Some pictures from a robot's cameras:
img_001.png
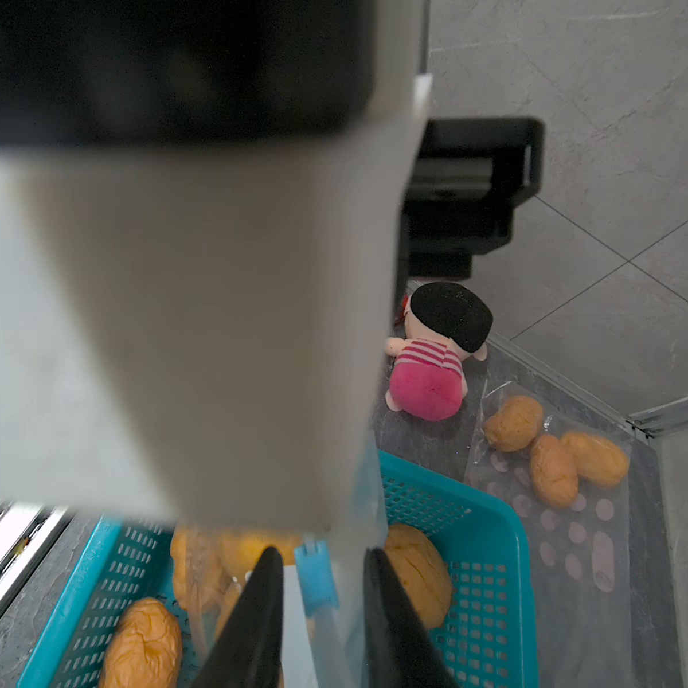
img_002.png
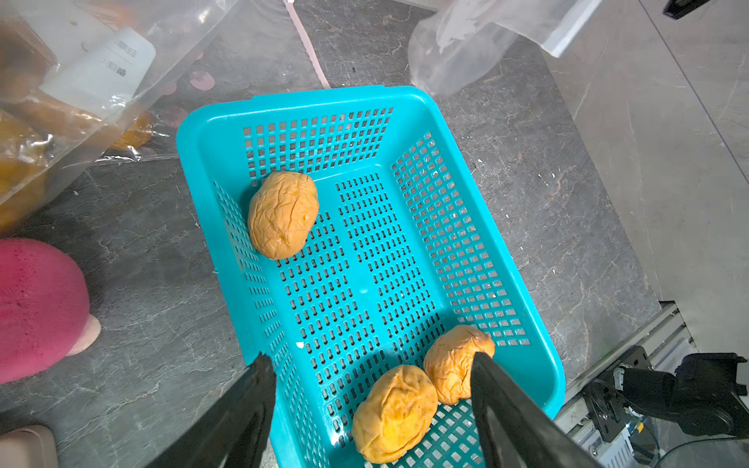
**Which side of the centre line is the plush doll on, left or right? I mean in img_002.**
left

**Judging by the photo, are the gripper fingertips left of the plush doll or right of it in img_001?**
left

